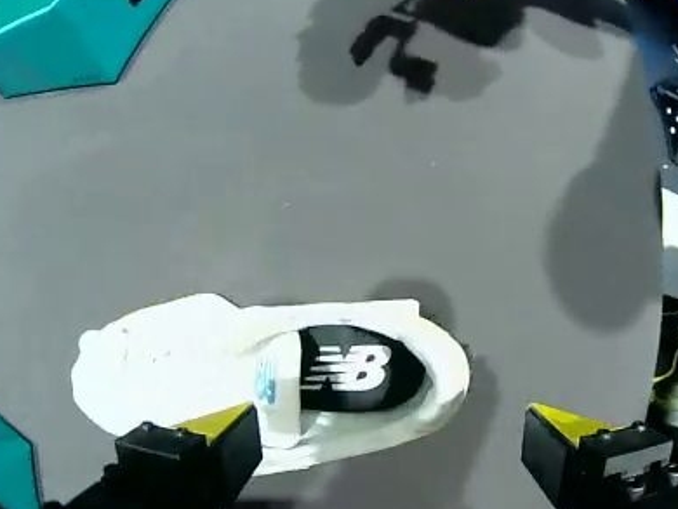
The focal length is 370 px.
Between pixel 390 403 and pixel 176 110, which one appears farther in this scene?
pixel 176 110

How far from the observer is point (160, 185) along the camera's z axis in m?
0.300

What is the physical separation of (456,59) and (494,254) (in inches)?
7.79

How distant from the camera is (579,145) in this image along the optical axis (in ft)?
0.952

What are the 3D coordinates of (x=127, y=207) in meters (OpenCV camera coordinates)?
(-0.197, -0.045, 0.298)

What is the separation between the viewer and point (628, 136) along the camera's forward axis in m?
0.290

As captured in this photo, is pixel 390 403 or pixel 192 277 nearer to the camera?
pixel 390 403

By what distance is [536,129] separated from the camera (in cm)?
29.5

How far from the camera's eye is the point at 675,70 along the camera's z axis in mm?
1159

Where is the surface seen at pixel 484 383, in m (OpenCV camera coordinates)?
(0.109, 0.099, 0.255)

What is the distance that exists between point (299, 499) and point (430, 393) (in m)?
0.175

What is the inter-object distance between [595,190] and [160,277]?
395 mm

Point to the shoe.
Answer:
[160,358]

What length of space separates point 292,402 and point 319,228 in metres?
0.145

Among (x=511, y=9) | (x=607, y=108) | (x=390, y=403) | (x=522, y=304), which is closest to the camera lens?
(x=390, y=403)

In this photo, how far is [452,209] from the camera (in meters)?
0.283

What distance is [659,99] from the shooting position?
1124 mm

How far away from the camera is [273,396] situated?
6.80 inches
